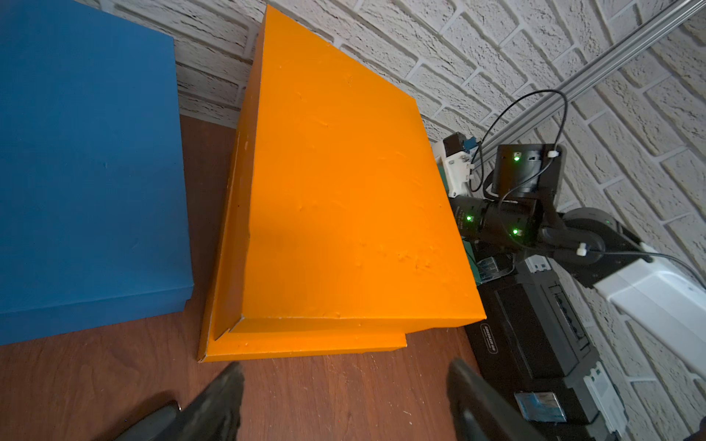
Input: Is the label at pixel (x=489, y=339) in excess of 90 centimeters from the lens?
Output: Nope
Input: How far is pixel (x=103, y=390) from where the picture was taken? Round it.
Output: Approx. 26 centimeters
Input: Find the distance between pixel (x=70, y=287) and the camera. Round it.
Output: Approx. 19 centimeters
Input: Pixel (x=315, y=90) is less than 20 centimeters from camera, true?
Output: Nope
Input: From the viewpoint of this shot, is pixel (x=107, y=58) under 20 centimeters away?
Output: Nope
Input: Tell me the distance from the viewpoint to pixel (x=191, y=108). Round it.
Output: Approx. 46 centimeters
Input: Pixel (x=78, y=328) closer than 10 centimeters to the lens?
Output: Nope
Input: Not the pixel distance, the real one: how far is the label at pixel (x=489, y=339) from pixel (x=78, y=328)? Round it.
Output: Approx. 67 centimeters
